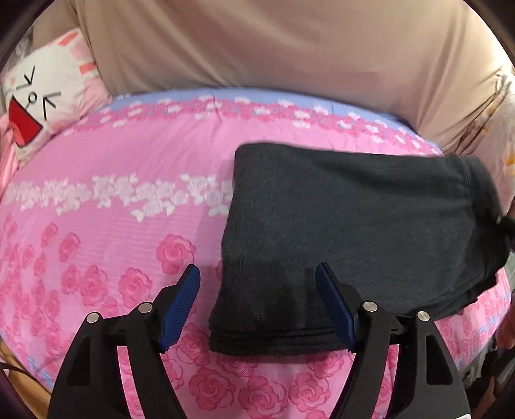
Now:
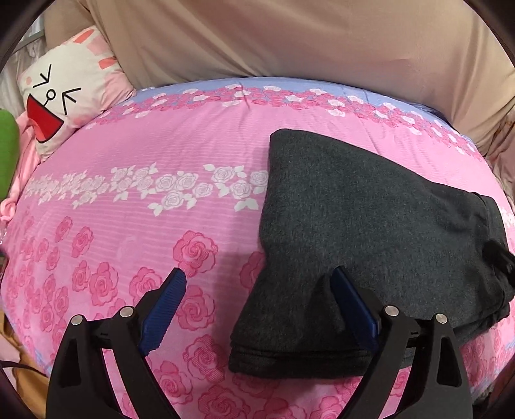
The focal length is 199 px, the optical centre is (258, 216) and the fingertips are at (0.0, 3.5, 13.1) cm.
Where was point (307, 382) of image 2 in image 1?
[282, 359]
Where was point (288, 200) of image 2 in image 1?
[254, 206]
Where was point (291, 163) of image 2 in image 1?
[256, 174]
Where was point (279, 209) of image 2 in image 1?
[247, 214]
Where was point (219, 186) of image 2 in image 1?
[194, 195]
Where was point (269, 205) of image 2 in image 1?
[238, 211]
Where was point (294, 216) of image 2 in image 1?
[259, 219]
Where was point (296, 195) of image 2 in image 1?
[261, 202]
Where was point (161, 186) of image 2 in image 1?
[142, 194]
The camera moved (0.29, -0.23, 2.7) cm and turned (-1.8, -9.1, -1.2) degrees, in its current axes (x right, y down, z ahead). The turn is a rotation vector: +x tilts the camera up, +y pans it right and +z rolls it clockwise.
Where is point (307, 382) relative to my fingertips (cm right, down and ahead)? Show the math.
In image 1: (282, 359)
Lens distortion: too large to triangulate
Estimated depth: about 9.1 cm
Right of the camera: about 3.2 cm
Down from the camera: about 10.5 cm
Offset = (right, down, depth) - fingertips = (3.2, 10.5, 9.1) - (0.0, 3.5, 13.1) = (3.2, 7.0, -4.0) cm
Would the fingertips close on that exact spot? no
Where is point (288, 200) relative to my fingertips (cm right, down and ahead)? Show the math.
In image 1: (254, 206)
Lens distortion: small
With the camera's turn undone = (254, 206) rotated by (1.8, 9.1, 1.2) degrees = (286, 200)
Shift in x = 286 - 288 = -2 px, too small to triangulate
Estimated depth: about 15.2 cm
Right of the camera = (x - centre x) * depth / focal length = (288 - 258) * 15.2 / 199 = 2.3 cm
Down from the camera = (y - centre y) * depth / focal length = (200 - 216) * 15.2 / 199 = -1.2 cm
Offset = (right, down, depth) - fingertips = (2.3, -1.2, 15.2) - (0.0, 3.5, 13.1) = (2.3, -4.7, 2.1) cm
Would the fingertips close on that exact spot? no
